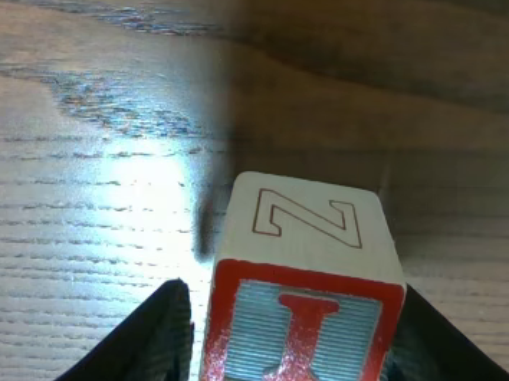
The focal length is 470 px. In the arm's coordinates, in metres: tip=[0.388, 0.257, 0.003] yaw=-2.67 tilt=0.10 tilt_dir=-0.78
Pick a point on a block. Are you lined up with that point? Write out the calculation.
Block: pixel (308, 286)
Spot straight below the gripper: (276, 314)
Offset right in the picture ≈ 0.006 m
Offset up in the picture ≈ 0.018 m
Picture right, in the arm's axes = (cos(yaw), sin(yaw)) = (cos(-2.67), sin(-2.67)) = (-0.891, -0.454)
Picture up, in the arm's axes = (-sin(yaw), cos(yaw)) = (0.454, -0.891)
Move = offset right · picture right + offset up · picture up = 0.006 · (-0.891, -0.454) + 0.018 · (0.454, -0.891) = (0.003, -0.019) m
New position = tip + move = (0.388, 0.257) + (0.003, -0.019) = (0.391, 0.238) m
Length of the move = √(0.003² + (-0.019)²) = 0.019 m
Lined up (within 0.02 m)? 0.019 < 0.02, so yes
